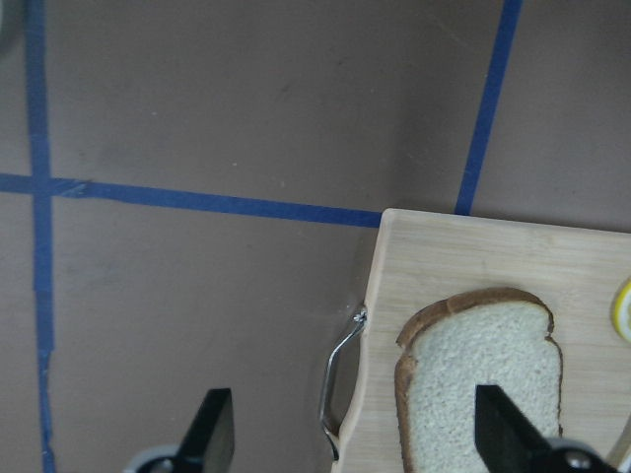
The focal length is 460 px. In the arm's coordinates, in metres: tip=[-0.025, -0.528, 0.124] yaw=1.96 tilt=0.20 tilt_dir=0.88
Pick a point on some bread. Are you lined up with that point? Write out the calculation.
Bread: pixel (478, 337)
Going straight down, the gripper lands at: (318, 279)
Error right in the image ≈ 0.094 m
Error up in the image ≈ -0.034 m
Image right, in the arm's axes = (cos(yaw), sin(yaw)) = (cos(1.96), sin(1.96)) = (-0.379, 0.925)
Image up, in the arm's axes = (-sin(yaw), cos(yaw)) = (-0.925, -0.379)
Move = error right × image right + error up × image up = 0.094 × (-0.379, 0.925) + (-0.034) × (-0.925, -0.379) = (-0.004, 0.100) m
New position = tip + move = (-0.025, -0.528) + (-0.004, 0.100) = (-0.029, -0.428) m
Length of the move = √((-0.004)² + 0.100²) = 0.100 m
Lined up (within 0.02 m)? 0.100 ≥ 0.02, so no
